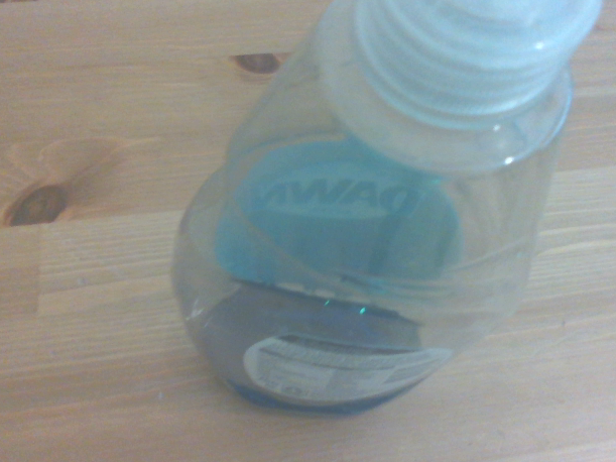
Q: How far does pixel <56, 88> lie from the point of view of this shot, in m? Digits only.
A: 0.325
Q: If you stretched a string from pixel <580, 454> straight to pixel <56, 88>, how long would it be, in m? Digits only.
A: 0.311
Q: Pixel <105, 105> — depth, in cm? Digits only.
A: 32.3
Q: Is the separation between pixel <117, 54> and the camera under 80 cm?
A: yes
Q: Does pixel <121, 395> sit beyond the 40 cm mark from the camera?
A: no
